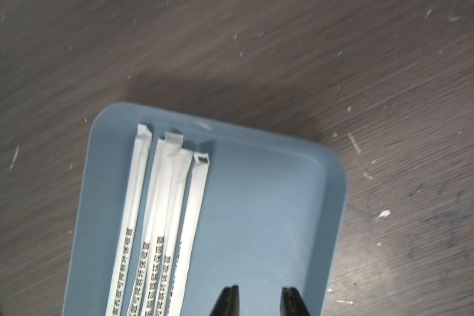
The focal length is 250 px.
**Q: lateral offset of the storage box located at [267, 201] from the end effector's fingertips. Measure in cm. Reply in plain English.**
The sideways correction needed to align the end effector with the storage box located at [267, 201] is 0.1 cm left.

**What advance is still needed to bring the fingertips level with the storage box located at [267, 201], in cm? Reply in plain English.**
The fingertips would draw even with the storage box located at [267, 201] after a forward move of 10.5 cm.

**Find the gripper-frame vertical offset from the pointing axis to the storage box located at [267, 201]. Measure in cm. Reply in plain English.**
In the gripper frame, the vertical correction needed to align with the storage box located at [267, 201] is 3.5 cm down.

